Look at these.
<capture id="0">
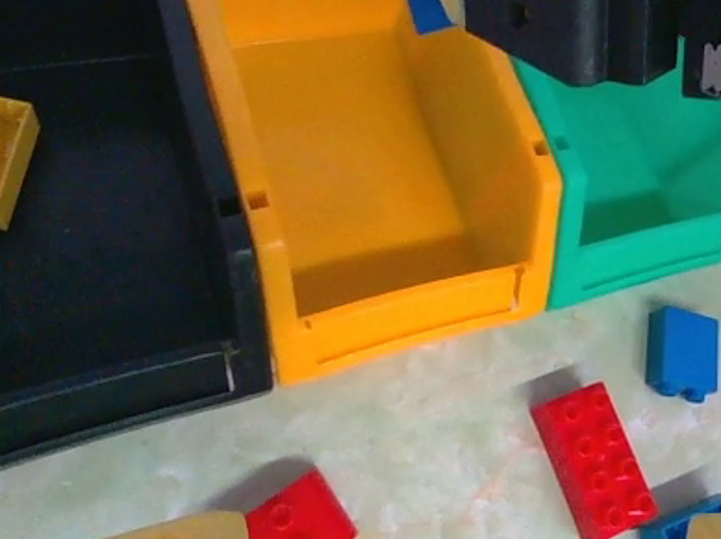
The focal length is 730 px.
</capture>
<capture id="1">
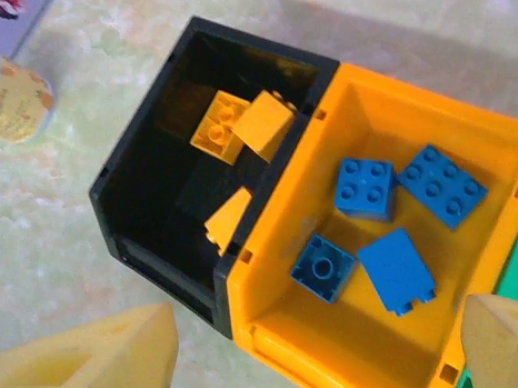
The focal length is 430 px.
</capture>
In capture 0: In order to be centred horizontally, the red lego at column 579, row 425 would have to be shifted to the left.
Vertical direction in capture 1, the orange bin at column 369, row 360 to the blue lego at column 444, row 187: up.
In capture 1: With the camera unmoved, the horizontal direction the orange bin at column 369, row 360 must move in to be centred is left.
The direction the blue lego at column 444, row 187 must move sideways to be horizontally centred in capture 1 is left.
